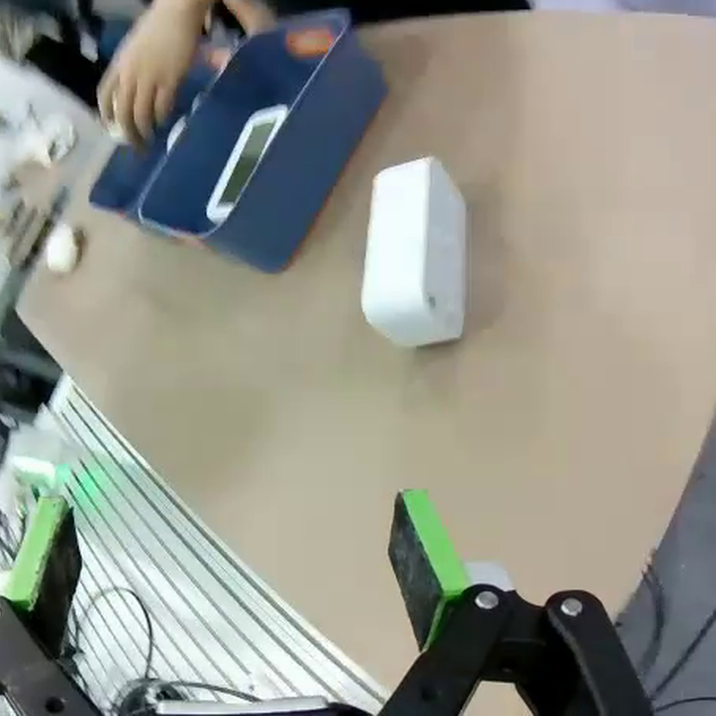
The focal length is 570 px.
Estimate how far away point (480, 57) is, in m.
0.494
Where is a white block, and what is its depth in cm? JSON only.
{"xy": [415, 251], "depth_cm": 37.4}
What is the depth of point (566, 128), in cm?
40.1
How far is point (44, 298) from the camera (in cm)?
105.3
